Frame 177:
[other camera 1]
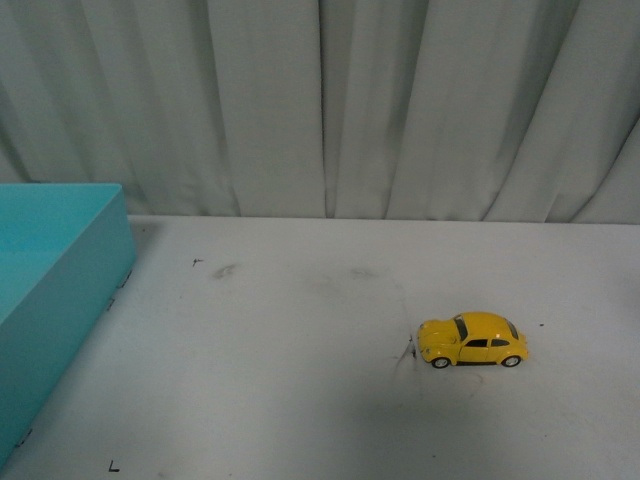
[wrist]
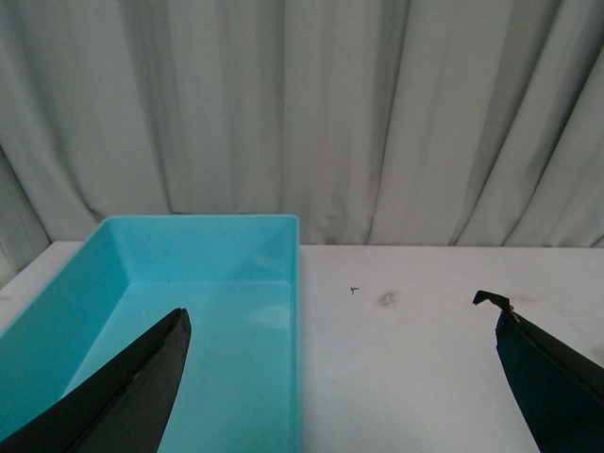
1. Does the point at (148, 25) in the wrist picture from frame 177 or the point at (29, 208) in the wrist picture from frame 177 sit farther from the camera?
The point at (29, 208) in the wrist picture from frame 177
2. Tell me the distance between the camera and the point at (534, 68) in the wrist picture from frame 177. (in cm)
About 43.2 cm
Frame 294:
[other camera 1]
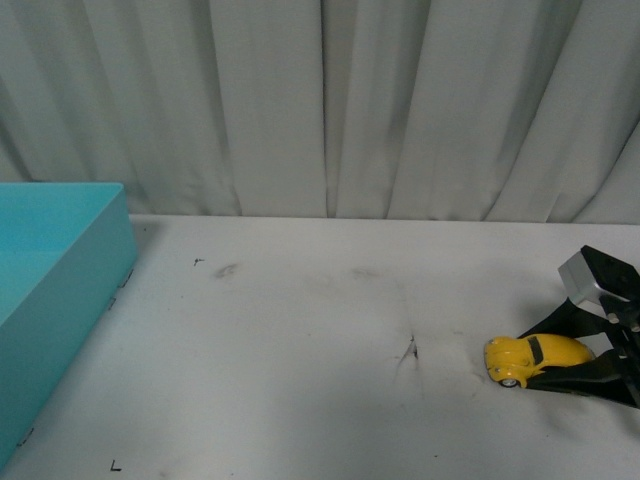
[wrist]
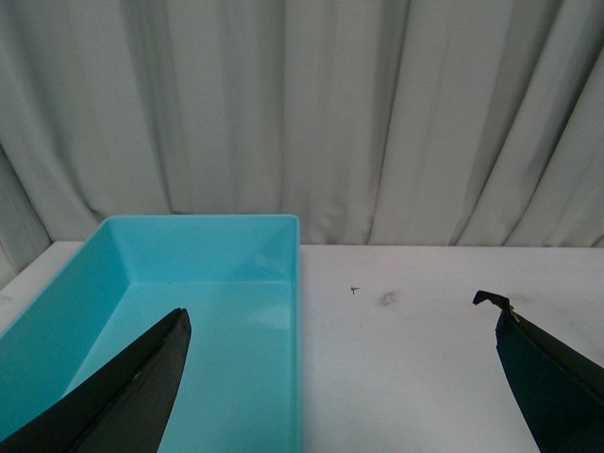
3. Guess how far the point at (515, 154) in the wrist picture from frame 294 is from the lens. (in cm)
About 49.6 cm
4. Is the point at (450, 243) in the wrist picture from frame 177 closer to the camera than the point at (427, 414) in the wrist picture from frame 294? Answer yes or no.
No
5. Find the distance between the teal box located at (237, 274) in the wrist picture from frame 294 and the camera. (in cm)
About 51.5 cm
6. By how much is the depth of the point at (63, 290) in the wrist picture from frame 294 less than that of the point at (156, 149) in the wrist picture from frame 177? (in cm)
11.7 cm
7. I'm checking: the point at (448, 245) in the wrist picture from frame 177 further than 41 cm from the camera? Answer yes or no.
Yes
